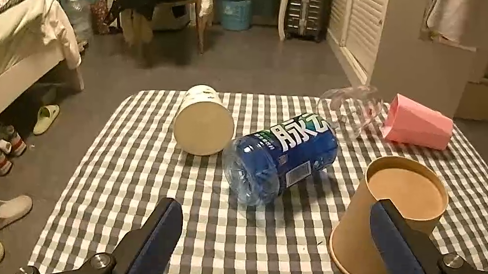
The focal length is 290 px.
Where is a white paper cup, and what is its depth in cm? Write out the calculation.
Location: (204, 125)
Edges: (178, 111), (232, 132)
Size in pixels = sqrt((232 - 178)^2 + (132 - 111)^2) = 58 px
Actual size: about 6.9 cm
Depth = focal length * actual size / size in pixels = 290 * 6.9 / 58 = 34.5 cm
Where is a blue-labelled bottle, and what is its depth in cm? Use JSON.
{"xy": [266, 161], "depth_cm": 25.9}
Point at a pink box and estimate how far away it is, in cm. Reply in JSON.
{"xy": [410, 123], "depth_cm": 37.6}
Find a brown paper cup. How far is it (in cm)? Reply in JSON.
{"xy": [418, 193], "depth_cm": 21.0}
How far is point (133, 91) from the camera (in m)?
1.49
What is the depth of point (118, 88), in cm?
151.8
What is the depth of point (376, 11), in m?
1.44
